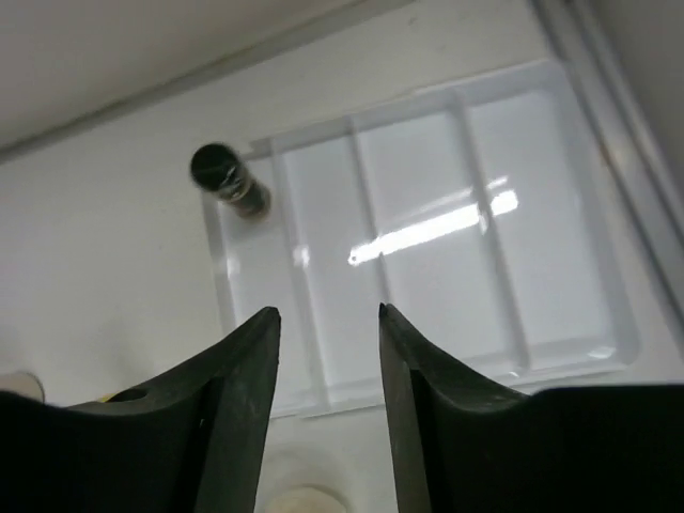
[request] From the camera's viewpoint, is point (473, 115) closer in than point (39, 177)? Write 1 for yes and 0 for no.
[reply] 1
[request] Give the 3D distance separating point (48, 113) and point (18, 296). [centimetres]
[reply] 20.6 cm
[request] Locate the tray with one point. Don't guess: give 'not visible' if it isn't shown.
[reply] (428, 246)
